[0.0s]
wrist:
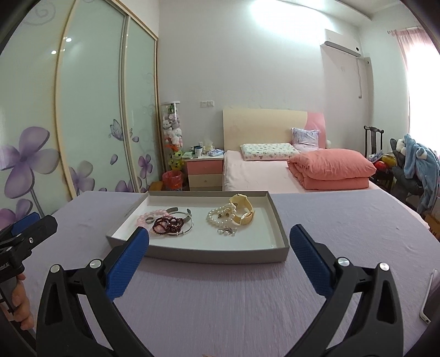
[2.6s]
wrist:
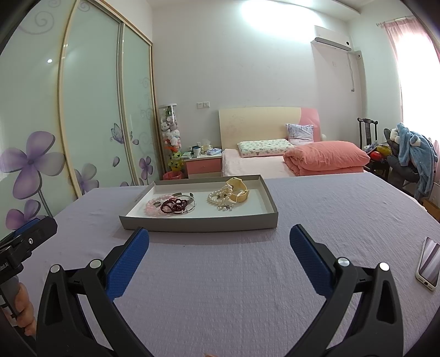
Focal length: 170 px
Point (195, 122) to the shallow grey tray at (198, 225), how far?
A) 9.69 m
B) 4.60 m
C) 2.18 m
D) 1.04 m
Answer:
C
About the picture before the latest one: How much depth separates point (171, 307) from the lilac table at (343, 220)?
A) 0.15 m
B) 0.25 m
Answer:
A
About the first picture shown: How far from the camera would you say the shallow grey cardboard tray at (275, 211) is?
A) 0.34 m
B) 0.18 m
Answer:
A
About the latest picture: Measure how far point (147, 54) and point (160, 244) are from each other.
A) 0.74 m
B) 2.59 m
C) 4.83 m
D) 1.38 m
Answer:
B
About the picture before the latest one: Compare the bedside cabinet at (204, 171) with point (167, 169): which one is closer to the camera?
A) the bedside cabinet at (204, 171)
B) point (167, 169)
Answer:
A
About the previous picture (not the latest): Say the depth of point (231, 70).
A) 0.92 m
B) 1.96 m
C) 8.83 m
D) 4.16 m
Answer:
B
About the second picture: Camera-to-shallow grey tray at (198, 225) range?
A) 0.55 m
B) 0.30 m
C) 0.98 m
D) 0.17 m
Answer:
B
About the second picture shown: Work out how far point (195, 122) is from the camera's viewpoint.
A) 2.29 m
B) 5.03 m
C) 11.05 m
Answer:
A
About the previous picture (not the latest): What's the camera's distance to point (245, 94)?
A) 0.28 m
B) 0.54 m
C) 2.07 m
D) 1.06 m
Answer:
C
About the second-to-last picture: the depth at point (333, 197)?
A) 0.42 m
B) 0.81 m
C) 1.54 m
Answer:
A
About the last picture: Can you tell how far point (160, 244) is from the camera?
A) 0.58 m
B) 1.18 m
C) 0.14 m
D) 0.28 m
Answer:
D
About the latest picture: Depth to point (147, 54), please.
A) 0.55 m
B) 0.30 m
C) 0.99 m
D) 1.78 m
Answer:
D
